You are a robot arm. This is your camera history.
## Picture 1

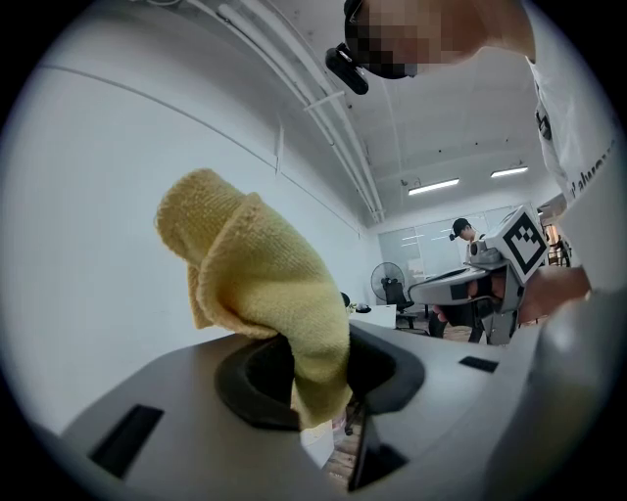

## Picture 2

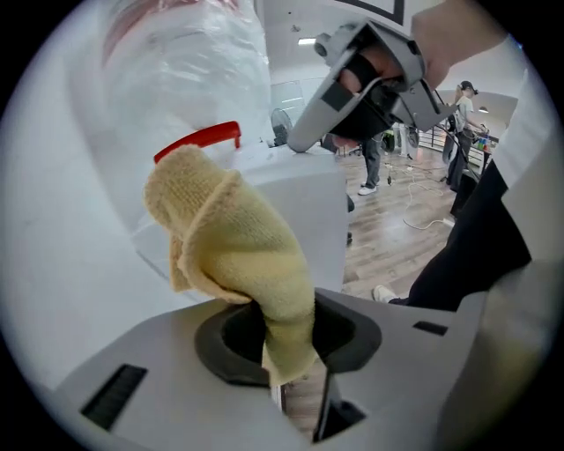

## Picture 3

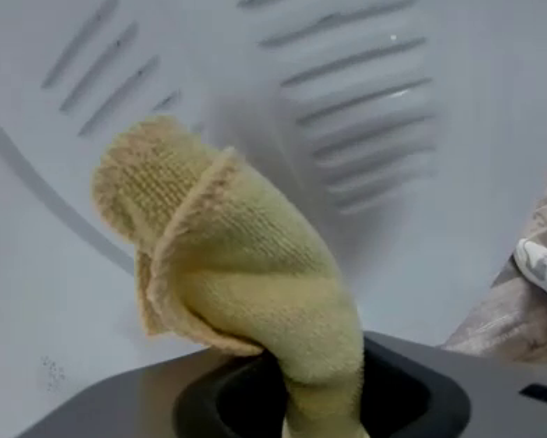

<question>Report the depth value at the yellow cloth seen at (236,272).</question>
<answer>0.07 metres</answer>
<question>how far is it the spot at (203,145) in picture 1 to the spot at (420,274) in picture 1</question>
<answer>4.47 metres</answer>
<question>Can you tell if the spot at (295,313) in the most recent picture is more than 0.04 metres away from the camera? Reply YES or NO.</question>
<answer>YES</answer>
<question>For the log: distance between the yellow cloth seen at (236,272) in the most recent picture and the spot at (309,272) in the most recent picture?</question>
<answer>0.02 metres</answer>
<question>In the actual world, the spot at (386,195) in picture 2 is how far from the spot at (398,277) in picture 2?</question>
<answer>1.15 metres</answer>
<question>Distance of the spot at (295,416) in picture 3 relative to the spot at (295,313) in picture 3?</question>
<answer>0.06 metres</answer>
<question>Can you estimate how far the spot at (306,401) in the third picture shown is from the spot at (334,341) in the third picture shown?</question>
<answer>0.03 metres</answer>
